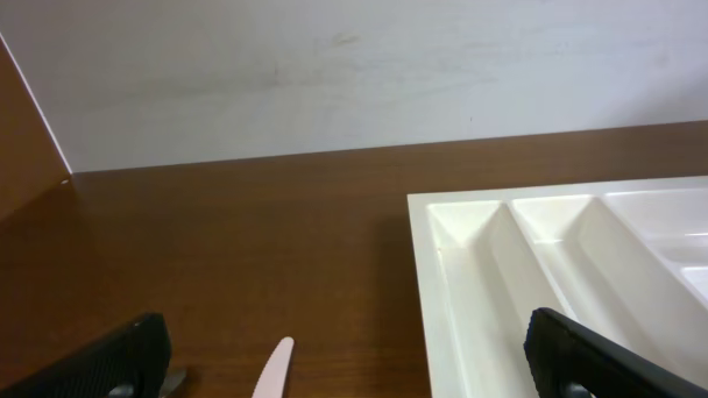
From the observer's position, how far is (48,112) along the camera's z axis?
60.2 cm

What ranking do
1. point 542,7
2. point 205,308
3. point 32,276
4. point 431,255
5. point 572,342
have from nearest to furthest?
point 572,342 → point 431,255 → point 205,308 → point 32,276 → point 542,7

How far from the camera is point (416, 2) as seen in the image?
1.697 ft

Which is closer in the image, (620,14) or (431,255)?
(431,255)

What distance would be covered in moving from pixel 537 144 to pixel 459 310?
0.355m

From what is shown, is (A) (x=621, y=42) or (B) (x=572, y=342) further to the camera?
(A) (x=621, y=42)

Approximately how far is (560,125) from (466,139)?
14.6cm

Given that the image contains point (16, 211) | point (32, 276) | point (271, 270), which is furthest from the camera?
point (16, 211)

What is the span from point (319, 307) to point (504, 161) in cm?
34.6

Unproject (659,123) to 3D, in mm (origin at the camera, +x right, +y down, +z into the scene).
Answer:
(475, -117, 584)

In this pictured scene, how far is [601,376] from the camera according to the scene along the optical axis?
69 mm

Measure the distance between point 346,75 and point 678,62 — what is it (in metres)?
0.479

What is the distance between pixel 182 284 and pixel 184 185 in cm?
23.9

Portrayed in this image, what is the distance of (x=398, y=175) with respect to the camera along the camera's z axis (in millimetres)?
524

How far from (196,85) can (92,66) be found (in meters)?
0.158

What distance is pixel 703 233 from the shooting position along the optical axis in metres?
0.355

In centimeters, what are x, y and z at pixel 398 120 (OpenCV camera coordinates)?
(7.1, -12.4, 59.7)

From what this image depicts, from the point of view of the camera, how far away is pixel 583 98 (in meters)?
0.571

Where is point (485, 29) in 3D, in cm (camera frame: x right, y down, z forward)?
(18.5, -23.9, 53.0)

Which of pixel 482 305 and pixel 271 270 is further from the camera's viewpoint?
pixel 271 270

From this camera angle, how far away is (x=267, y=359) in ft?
0.949

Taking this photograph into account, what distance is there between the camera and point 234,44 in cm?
54.8

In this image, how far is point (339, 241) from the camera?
1.339 feet
